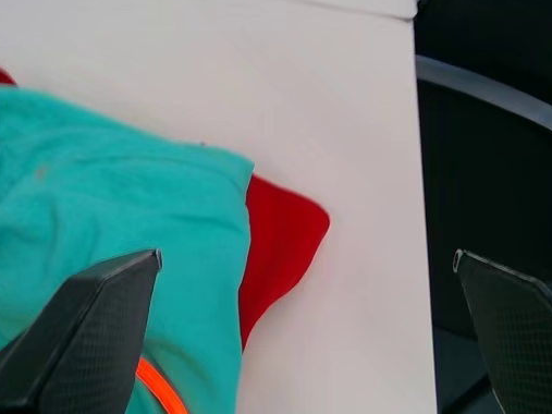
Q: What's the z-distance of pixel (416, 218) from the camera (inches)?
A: 9.9 inches
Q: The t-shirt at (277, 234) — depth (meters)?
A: 0.221 meters
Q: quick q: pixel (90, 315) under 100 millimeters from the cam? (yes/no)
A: yes
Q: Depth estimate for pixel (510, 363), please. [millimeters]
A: 82 millimeters
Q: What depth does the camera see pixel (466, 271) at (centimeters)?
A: 10.5 centimeters
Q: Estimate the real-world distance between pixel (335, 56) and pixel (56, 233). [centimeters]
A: 21.5 centimeters
